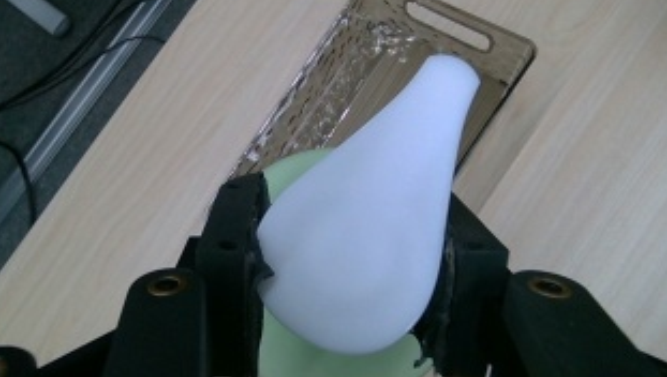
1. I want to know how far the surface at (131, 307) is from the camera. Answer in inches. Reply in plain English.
The surface at (131, 307) appears at a camera distance of 2.5 in.
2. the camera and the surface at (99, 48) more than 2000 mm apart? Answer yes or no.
no
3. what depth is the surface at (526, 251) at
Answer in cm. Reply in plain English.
The surface at (526, 251) lies at roughly 41.6 cm from the camera.
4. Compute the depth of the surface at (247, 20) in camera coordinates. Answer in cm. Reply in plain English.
Relative to the camera, the surface at (247, 20) sits at a depth of 49.9 cm.
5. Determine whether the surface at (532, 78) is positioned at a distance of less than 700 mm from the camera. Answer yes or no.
yes
